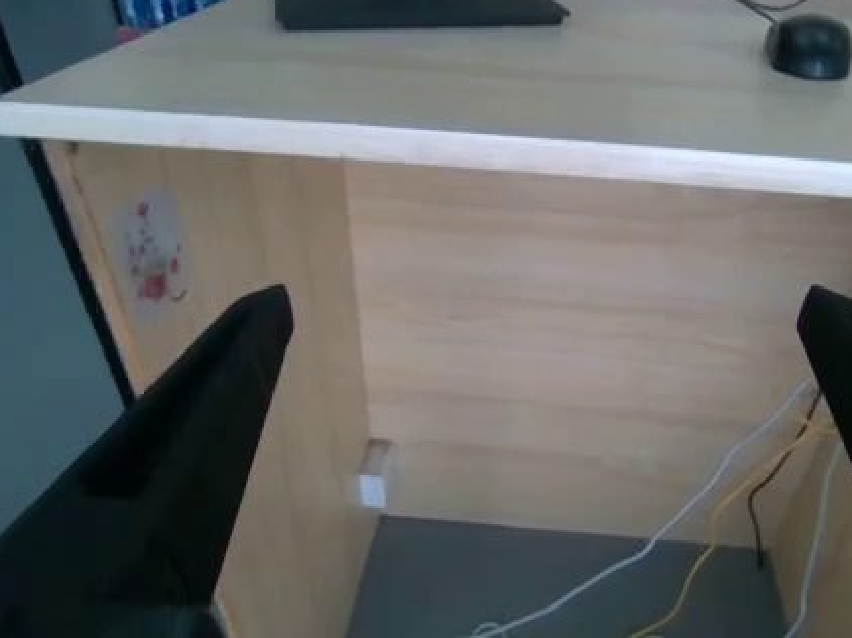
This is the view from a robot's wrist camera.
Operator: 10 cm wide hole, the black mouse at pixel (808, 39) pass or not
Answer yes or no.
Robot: yes
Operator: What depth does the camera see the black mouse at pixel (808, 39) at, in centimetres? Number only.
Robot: 43.0
